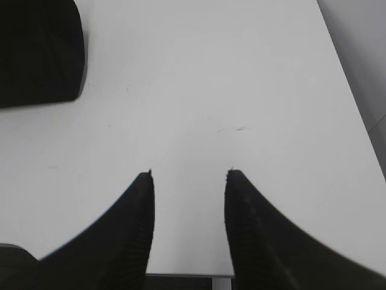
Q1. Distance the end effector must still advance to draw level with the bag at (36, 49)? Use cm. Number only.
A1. 24.8

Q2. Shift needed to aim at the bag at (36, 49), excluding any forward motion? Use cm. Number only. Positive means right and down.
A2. -16.8, -2.1

